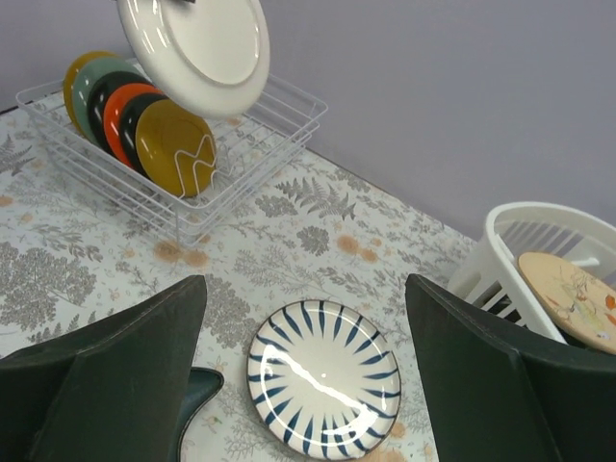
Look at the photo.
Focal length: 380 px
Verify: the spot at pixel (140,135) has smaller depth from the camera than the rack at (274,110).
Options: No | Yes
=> Yes
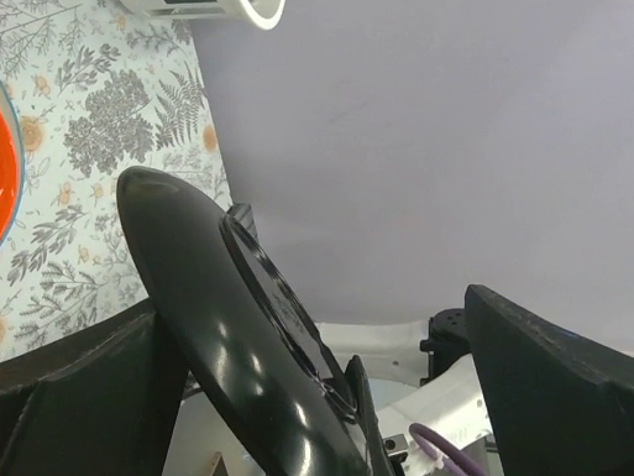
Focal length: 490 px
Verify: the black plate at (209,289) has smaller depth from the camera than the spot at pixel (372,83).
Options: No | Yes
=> Yes
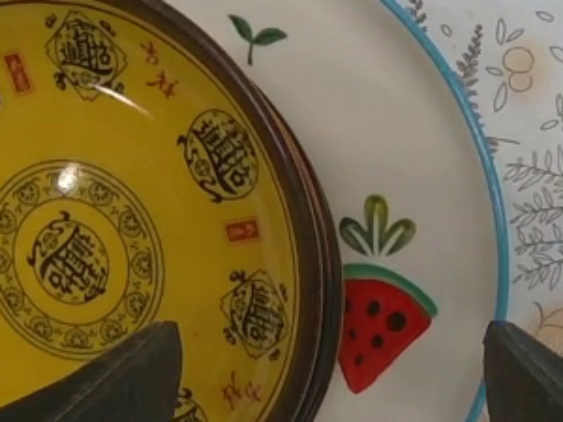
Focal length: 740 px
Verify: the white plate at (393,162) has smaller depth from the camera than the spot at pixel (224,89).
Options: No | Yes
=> No
